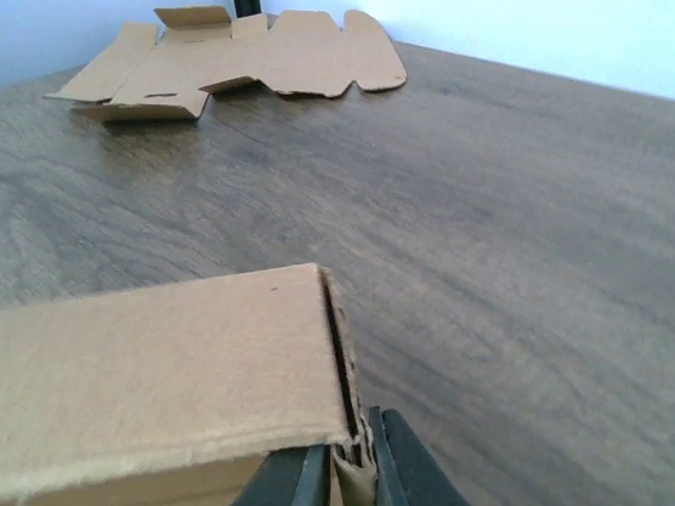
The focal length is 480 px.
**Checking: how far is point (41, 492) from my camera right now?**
0.073 meters or so.

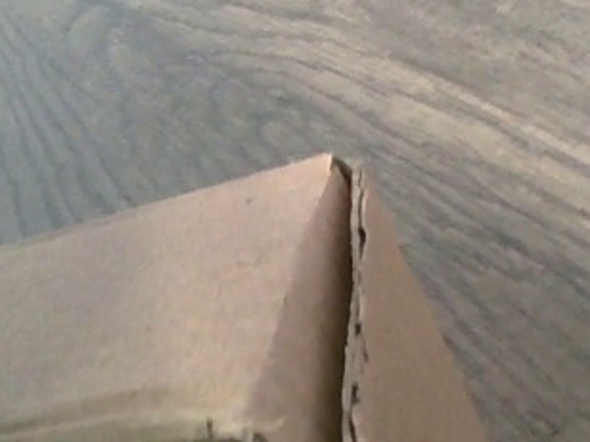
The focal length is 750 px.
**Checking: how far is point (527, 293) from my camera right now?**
0.179 meters or so.

